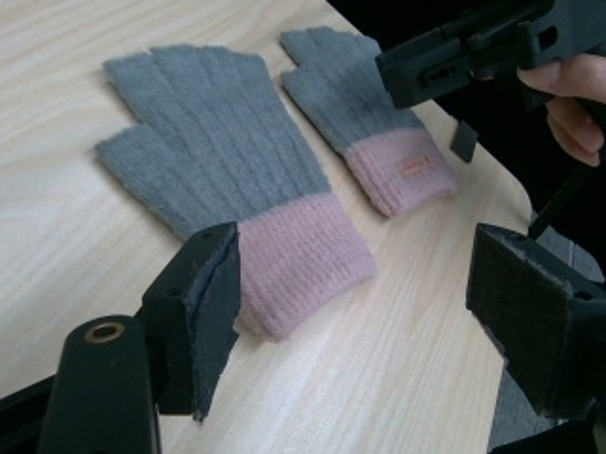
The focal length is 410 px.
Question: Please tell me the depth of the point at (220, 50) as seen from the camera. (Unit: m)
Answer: I'd say 0.23 m.

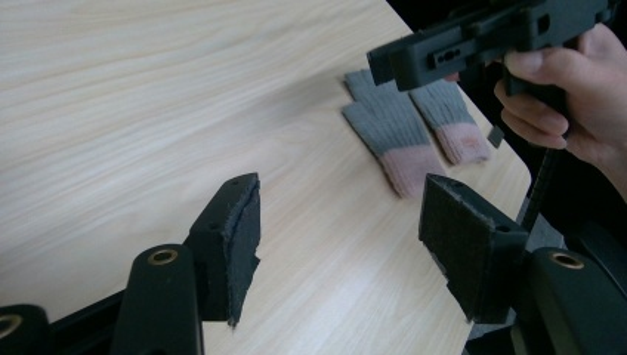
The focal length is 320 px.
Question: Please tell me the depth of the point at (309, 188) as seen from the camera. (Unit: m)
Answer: I'd say 0.28 m.

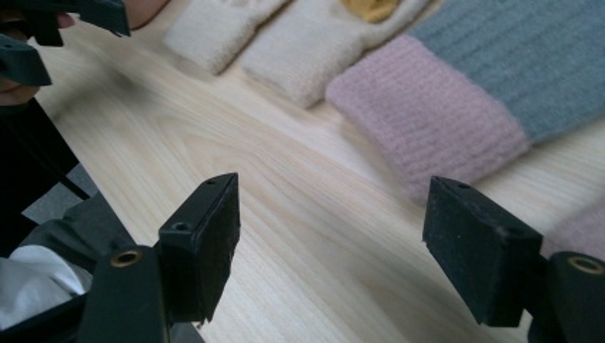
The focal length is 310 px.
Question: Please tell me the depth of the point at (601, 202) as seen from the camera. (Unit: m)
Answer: I'd say 0.11 m.

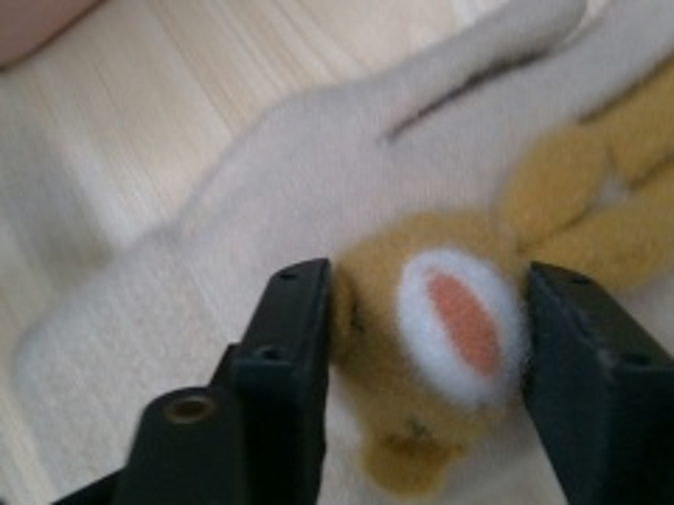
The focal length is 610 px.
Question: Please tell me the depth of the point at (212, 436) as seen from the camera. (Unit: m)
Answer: I'd say 0.06 m.

